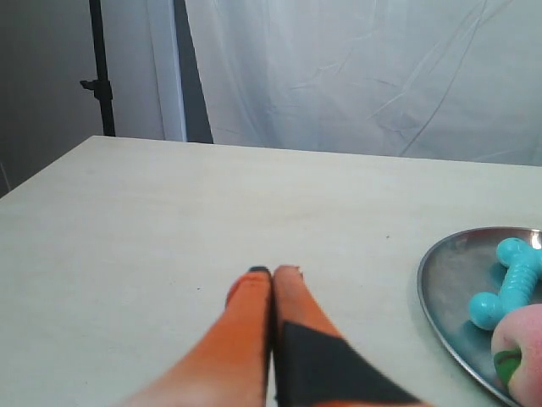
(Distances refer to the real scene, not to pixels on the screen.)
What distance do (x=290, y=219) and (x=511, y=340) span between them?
269mm

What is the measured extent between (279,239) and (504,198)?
326mm

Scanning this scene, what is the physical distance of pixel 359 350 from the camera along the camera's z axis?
344 mm

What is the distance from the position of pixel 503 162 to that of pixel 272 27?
1.677ft

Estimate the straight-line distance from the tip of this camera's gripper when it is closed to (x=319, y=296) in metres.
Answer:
0.292

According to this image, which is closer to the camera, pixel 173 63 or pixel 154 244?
pixel 154 244

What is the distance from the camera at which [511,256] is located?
426 millimetres

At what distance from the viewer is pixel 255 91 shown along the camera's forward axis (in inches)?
33.02

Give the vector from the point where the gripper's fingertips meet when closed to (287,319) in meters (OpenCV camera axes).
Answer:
(0.002, -0.004, -0.033)

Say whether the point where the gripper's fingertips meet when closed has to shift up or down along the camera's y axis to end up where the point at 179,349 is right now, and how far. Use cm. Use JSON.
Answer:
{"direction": "down", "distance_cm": 10.2}

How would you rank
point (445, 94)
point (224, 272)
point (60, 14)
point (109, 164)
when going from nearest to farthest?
point (224, 272) → point (109, 164) → point (445, 94) → point (60, 14)

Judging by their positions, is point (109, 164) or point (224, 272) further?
point (109, 164)

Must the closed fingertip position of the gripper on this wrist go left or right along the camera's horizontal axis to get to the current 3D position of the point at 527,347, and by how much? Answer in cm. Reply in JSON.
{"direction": "right", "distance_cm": 17.5}

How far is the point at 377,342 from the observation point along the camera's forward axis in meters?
0.352

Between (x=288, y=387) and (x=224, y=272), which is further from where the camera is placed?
(x=224, y=272)

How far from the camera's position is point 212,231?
1.605 ft

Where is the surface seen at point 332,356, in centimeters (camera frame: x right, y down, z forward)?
(1.1, 3.0, 7.4)

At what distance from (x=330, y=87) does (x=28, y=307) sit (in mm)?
609

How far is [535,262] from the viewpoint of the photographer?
0.409 m

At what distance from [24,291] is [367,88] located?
63.3 centimetres

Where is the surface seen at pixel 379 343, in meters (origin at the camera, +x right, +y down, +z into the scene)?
(0.092, 0.133, 0.351)

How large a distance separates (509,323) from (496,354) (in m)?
0.027

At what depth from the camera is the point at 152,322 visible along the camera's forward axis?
1.199ft

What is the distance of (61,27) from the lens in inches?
38.48

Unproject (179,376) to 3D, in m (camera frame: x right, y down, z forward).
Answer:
(-0.014, 0.030, 0.067)

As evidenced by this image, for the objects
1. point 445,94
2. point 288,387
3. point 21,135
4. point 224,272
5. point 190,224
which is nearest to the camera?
point 288,387

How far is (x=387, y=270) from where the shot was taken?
0.434 metres
